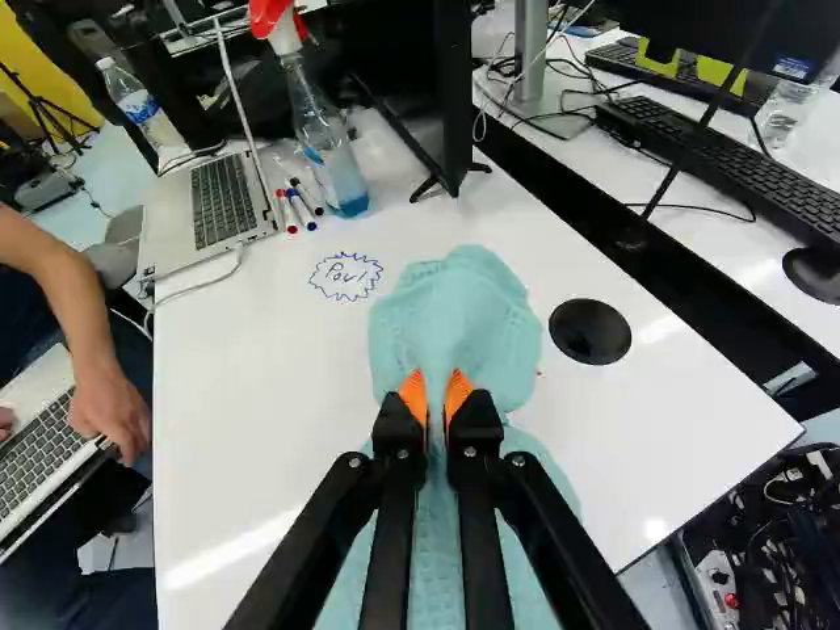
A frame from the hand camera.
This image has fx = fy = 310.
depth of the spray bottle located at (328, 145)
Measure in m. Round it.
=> 0.43 m
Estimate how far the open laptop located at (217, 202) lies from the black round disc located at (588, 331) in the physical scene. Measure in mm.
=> 656 mm
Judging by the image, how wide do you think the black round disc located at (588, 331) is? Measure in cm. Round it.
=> 9 cm
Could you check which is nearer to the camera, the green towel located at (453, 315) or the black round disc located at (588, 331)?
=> The green towel
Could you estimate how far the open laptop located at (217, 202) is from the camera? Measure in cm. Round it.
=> 57 cm
